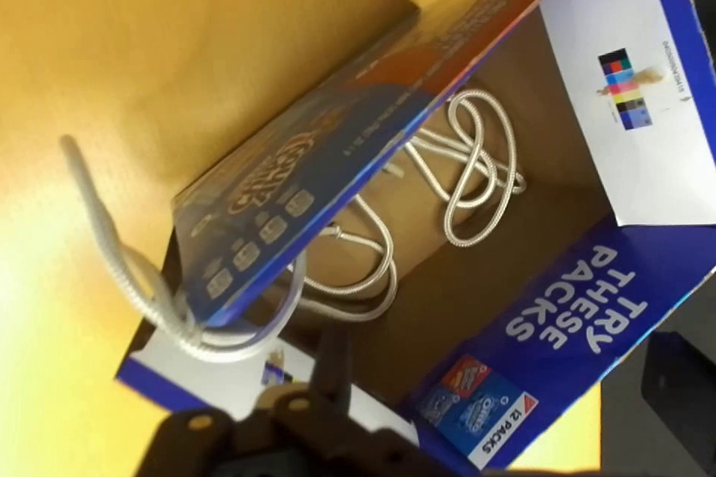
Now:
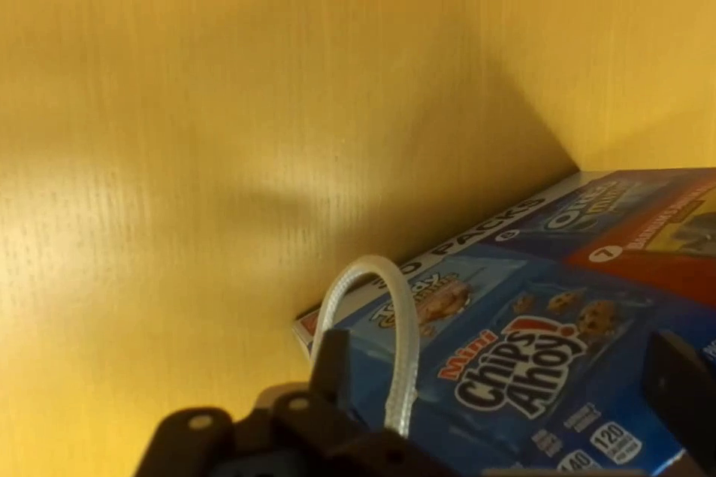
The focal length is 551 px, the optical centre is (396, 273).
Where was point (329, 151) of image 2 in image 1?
[160, 37]
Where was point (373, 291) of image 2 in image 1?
[229, 158]
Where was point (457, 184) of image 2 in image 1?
[296, 45]
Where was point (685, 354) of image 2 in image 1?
on the gripper
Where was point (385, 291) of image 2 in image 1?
[234, 155]
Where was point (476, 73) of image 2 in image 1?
out of view
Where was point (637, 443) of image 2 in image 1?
[313, 198]
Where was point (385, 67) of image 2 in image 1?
out of view
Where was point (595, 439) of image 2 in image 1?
[290, 204]
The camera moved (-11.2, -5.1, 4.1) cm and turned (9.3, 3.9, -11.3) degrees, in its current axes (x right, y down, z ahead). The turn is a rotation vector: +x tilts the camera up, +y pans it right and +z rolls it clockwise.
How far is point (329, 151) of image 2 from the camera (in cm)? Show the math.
Same point in image 1: (160, 37)
Lens distortion: small
Corrected for the turn = (160, 37) rotated by (-9.3, -3.9, 11.3) degrees = (172, 88)
Parallax in x = 172 - 329 = -157 px
Pixels from centre = 172 - 396 = -224 px
Depth = (focal length * move right - pixels from centre * move ahead) / parallax = (551 * (-11.2) - (-224) * 4.1) / (-157) = (-6171.2 - (-918.4)) / (-157) = -5252.8 / (-157) = 33.5 cm
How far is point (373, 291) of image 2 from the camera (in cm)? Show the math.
Same point in image 1: (229, 158)
Lens distortion: small
Corrected for the turn = (229, 158) rotated by (-9.3, -3.9, 11.3) degrees = (209, 213)
Parallax in x = 209 - 373 = -164 px
Pixels from centre = 209 - 396 = -187 px
Depth = (focal length * move right - pixels from centre * move ahead) / parallax = (551 * (-11.2) - (-187) * 4.1) / (-164) = (-6171.2 - (-766.7)) / (-164) = -5404.5 / (-164) = 33.0 cm
